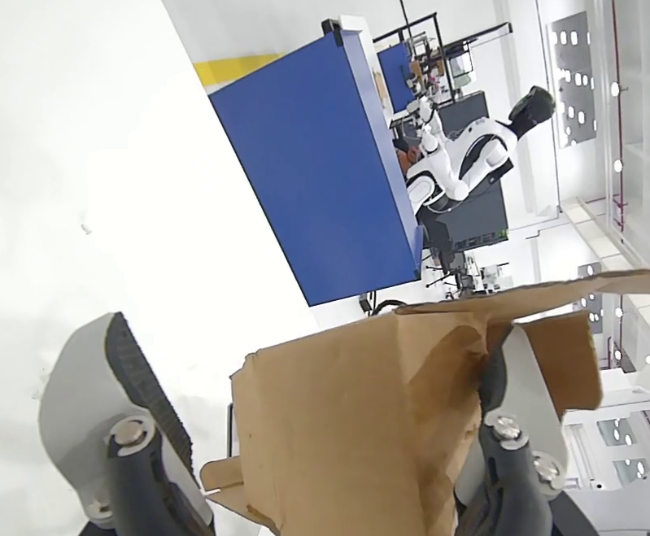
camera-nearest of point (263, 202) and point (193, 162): Point (193, 162)
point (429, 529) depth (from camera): 10.7 centimetres
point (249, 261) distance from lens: 55.5 centimetres
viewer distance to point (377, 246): 106.9 centimetres
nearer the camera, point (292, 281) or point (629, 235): Point (292, 281)
